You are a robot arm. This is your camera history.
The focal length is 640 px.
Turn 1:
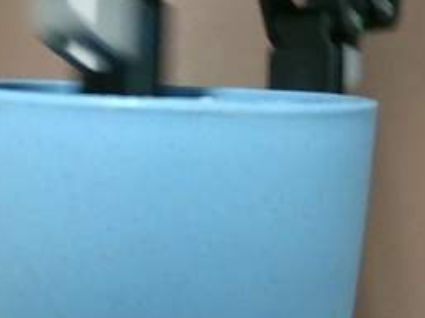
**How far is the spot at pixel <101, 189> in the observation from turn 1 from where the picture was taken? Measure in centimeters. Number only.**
8.4

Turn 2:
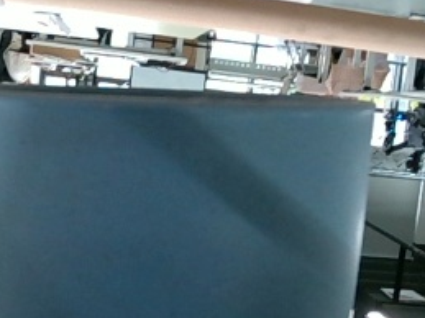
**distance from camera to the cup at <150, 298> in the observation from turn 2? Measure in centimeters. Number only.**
9.3

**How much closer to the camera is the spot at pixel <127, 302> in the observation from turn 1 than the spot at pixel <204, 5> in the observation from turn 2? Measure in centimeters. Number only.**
12.6

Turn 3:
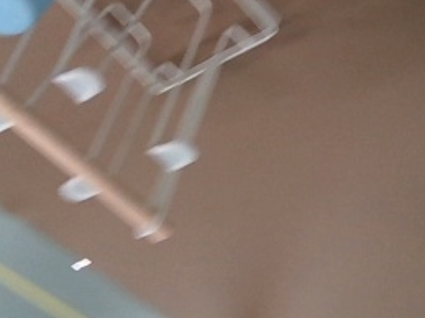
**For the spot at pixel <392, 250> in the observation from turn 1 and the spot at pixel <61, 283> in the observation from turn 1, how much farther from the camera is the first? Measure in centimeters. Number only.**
41.2

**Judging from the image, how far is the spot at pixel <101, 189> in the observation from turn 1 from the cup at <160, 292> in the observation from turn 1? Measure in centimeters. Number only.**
1.7

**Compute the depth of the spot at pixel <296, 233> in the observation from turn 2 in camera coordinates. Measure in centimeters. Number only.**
9.9

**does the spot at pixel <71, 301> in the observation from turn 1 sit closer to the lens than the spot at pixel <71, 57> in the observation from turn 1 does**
Yes

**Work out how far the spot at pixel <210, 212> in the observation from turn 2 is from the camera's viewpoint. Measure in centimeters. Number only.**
9.2

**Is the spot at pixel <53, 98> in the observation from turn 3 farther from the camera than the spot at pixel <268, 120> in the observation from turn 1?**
Yes

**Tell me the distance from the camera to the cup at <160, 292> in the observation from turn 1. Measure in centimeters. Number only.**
8.8

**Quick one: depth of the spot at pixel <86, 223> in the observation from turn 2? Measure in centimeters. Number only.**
9.1

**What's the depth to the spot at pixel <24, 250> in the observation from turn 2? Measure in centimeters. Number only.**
9.3

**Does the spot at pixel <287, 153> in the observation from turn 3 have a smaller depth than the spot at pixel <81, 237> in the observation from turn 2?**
No

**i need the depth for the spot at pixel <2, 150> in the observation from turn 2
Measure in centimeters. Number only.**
9.2

